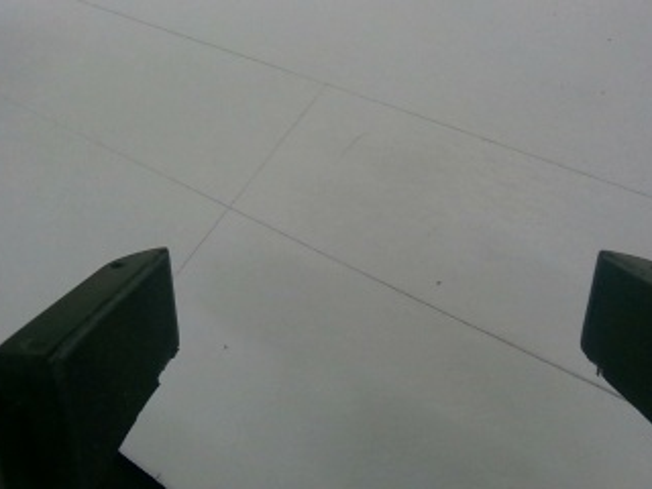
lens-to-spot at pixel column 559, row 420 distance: 15.8 cm
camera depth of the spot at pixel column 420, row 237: 19.9 cm
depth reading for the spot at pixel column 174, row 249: 21.3 cm
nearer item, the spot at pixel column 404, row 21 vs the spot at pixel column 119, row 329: the spot at pixel column 119, row 329
